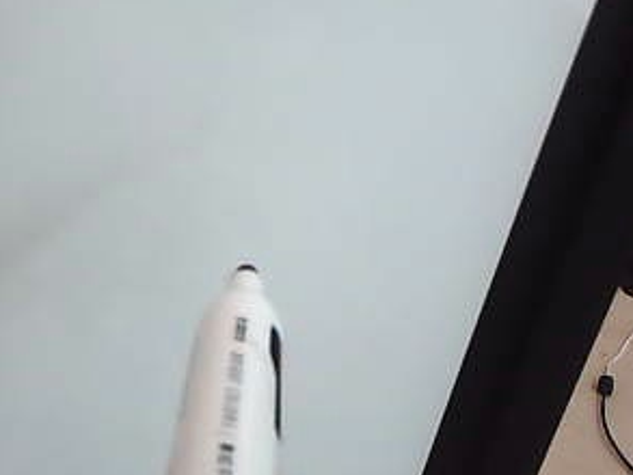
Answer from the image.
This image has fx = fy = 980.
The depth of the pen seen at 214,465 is 11.7cm.
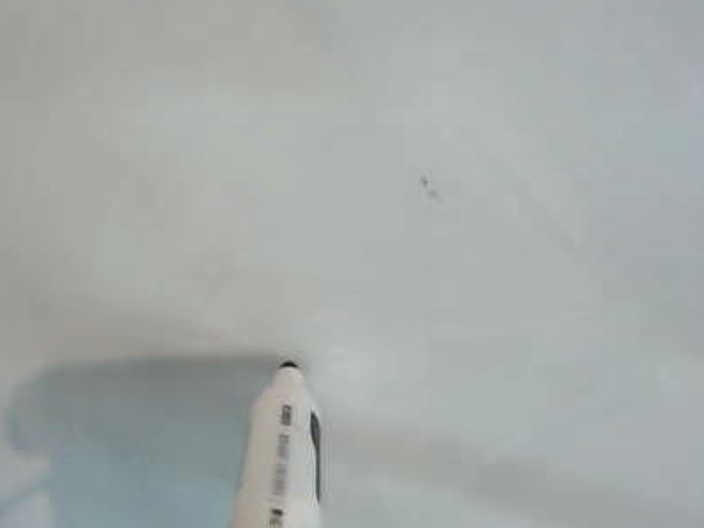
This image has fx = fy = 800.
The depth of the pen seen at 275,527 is 11.3cm.
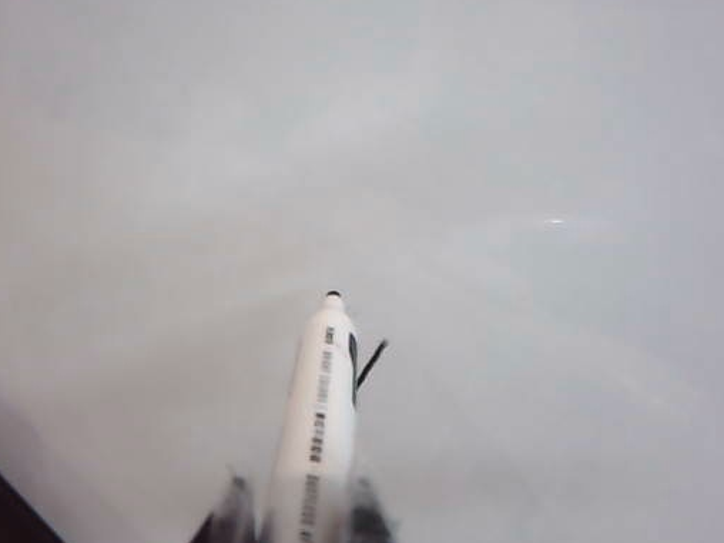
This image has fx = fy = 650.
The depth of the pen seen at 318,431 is 11.7cm.
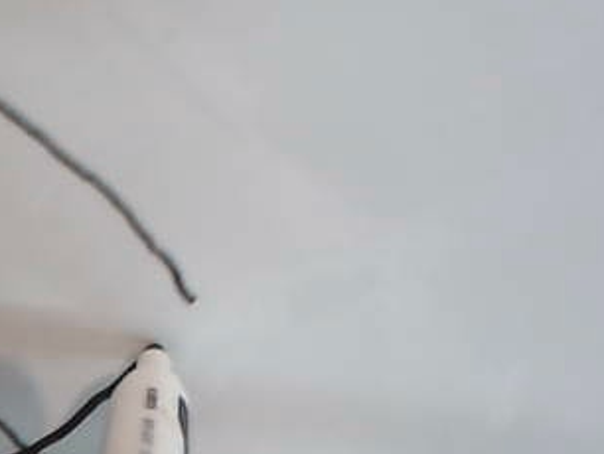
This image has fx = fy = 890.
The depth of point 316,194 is 16.7cm.
